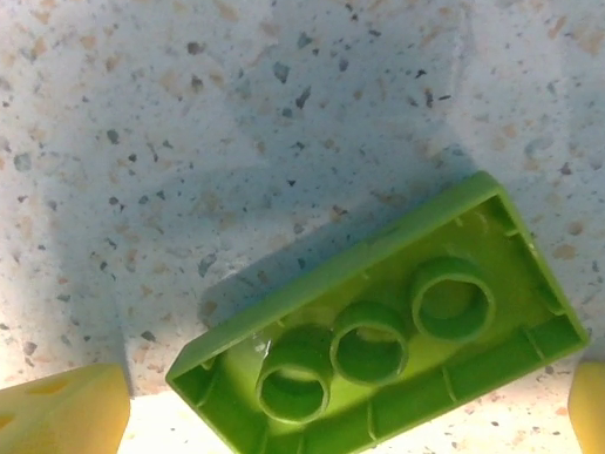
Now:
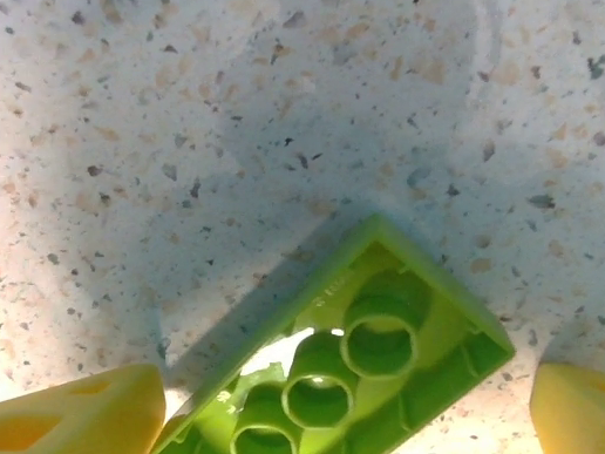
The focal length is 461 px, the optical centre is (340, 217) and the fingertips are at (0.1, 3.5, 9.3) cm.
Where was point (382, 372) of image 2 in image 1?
[444, 336]
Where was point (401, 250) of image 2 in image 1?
[514, 212]
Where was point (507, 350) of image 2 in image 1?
[581, 338]
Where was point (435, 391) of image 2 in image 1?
[489, 367]
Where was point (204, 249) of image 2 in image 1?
[290, 166]
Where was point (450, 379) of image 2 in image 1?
[508, 358]
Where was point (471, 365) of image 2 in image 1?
[538, 347]
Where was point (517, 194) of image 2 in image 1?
out of view
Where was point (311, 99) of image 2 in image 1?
[459, 35]
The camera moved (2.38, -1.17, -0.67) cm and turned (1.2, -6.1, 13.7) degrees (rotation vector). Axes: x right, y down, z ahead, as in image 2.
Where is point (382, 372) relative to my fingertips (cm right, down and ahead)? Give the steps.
Same point in image 1: (444, 336)
Lens distortion: small
Corrected for the turn = (444, 336) rotated by (-1.2, 6.1, -13.7) degrees = (525, 315)
Parallax in x = 525 - 382 = 143 px
Pixels from centre = 525 - 340 = 185 px
Depth = (focal length × move right - pixels from centre × move ahead) / parallax = (461 × 2.38 - 185 × (-0.67)) / 143 = (1097.18 - (-123.95)) / 143 = 1221.13 / 143 = 8.5 cm
Right of the camera = (x - centre x) × depth / focal length = (382 - 340) × 8.5 / 461 = 0.8 cm
Down from the camera = (y - centre y) × depth / focal length = (372 - 217) × 8.5 / 461 = 2.9 cm
From the fingertips = (right, down, depth) - fingertips = (0.8, 2.9, 8.5) - (0.1, 3.5, 9.3) = (0.7, -0.6, -0.8) cm
Between the fingers? yes
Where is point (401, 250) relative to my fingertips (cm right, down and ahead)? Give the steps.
Same point in image 1: (514, 212)
Lens distortion: small
Corrected for the turn = (514, 212) rotated by (-1.2, 6.1, -13.7) degrees = (567, 173)
Parallax in x = 567 - 401 = 166 px
Pixels from centre = 567 - 340 = 227 px
Depth = (focal length × move right - pixels from centre × move ahead) / parallax = (461 × 2.38 - 227 × (-0.67)) / 166 = (1097.18 - (-152.09)) / 166 = 1249.27 / 166 = 7.5 cm
Right of the camera = (x - centre x) × depth / focal length = (401 - 340) × 7.5 / 461 = 1.0 cm
Down from the camera = (y - centre y) × depth / focal length = (250 - 217) × 7.5 / 461 = 0.5 cm
From the fingertips = (right, down, depth) - fingertips = (1.0, 0.5, 7.5) - (0.1, 3.5, 9.3) = (0.9, -3.0, -1.8) cm
Between the fingers? no
